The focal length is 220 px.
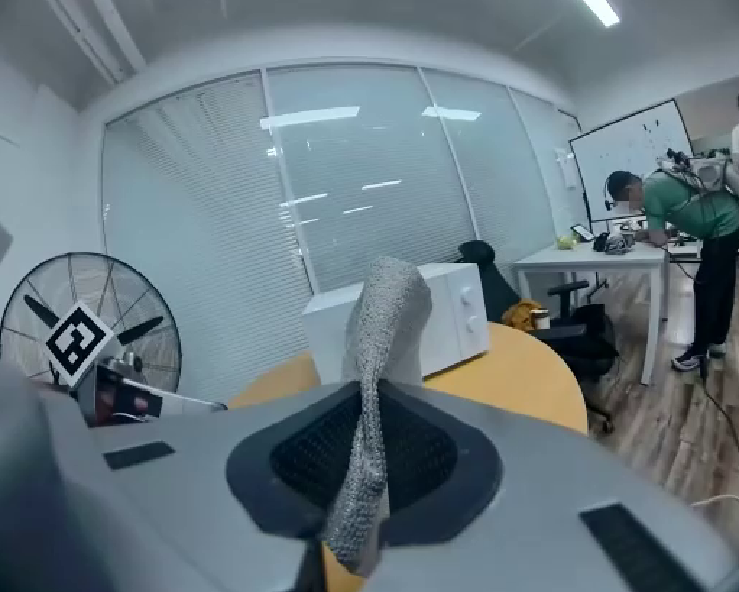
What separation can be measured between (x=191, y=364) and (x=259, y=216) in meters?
0.842

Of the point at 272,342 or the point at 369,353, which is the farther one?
the point at 272,342

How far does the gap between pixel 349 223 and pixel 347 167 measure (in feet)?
1.060

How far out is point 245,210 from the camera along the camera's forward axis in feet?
3.109

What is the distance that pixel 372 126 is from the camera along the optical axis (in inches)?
42.53

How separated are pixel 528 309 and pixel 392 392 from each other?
1.260 metres

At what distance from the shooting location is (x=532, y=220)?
153.1 centimetres

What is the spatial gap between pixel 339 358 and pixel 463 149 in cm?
158.0

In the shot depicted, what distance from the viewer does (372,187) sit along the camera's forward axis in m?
1.121

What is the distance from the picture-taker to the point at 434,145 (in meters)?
1.208

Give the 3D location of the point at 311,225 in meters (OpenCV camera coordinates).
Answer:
(-0.295, -0.358, 1.053)

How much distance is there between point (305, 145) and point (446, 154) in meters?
0.905

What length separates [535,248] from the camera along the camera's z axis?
5.109ft

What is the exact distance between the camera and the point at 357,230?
1.122 meters

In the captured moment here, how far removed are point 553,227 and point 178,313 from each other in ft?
9.395

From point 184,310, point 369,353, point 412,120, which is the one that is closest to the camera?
point 369,353

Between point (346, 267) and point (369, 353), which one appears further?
point (346, 267)

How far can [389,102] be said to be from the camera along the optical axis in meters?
1.091

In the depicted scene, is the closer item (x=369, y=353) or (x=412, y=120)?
(x=369, y=353)

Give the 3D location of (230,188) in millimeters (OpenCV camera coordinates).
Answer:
(-701, -527, 911)

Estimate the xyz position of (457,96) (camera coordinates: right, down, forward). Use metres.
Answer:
(0.693, -1.524, 1.229)

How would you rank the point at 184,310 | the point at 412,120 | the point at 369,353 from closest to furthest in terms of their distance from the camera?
the point at 369,353, the point at 184,310, the point at 412,120

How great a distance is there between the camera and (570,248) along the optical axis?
4.187 ft
